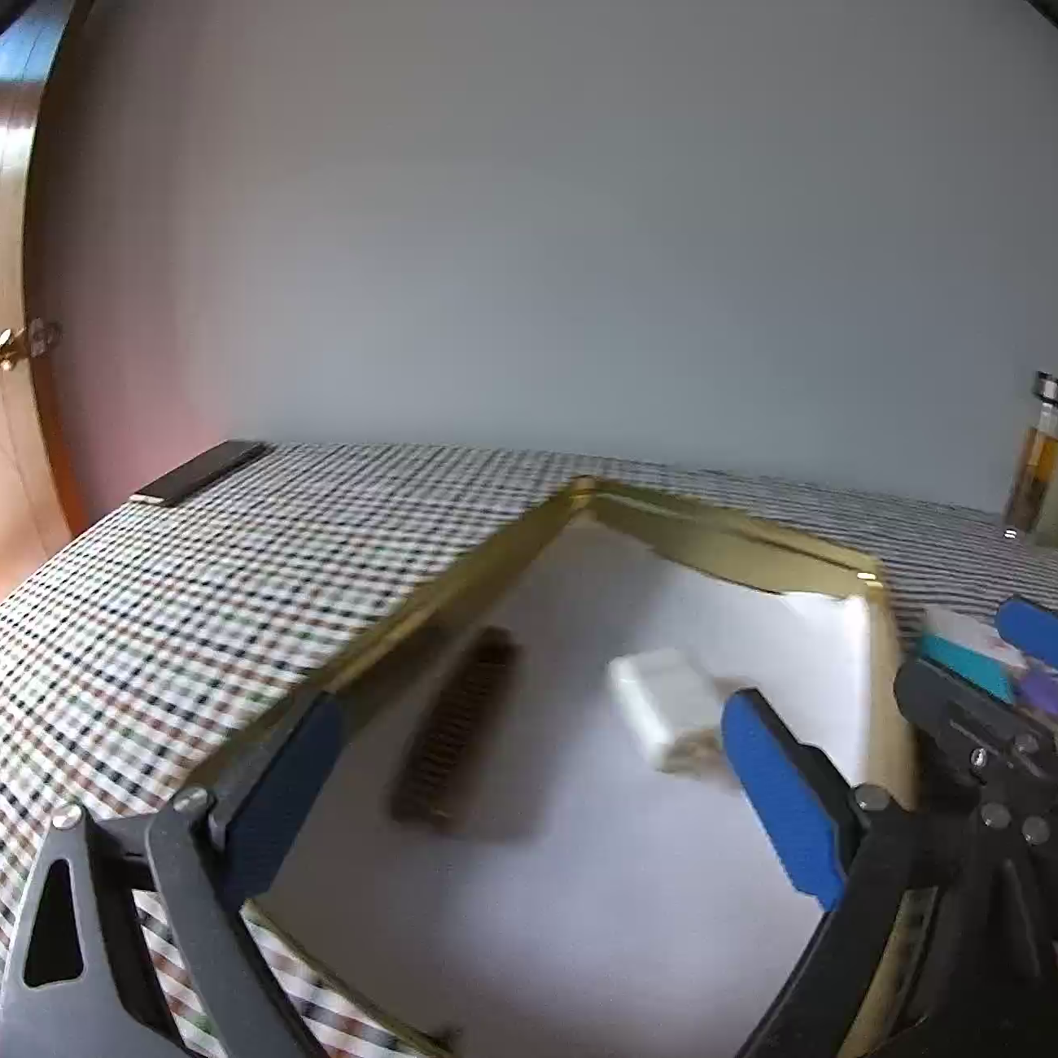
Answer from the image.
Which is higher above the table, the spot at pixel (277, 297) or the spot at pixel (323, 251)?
the spot at pixel (323, 251)
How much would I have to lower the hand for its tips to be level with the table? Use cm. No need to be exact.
6 cm
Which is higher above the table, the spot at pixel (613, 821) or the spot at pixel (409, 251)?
the spot at pixel (409, 251)
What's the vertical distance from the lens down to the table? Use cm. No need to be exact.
15 cm
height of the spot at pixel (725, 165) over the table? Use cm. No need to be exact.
31 cm
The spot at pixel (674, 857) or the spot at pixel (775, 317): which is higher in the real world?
the spot at pixel (775, 317)
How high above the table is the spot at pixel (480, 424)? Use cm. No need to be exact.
2 cm
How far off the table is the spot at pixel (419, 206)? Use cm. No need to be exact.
25 cm
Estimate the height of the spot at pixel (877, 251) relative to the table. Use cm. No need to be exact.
26 cm
